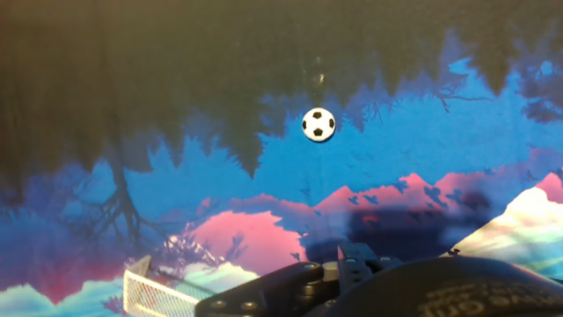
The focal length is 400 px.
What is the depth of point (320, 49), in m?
0.441
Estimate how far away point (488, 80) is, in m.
0.425
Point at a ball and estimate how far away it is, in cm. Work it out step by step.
Position in the image: (318, 124)
Edge pixels: (318, 107), (318, 141)
Size in the image = 141 - 107 = 34 px
Real size ≈ 3.5 cm
Depth = focal length × real size / size in the image = 400 × 3.5 / 34 = 41.2 cm
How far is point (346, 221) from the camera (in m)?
0.450
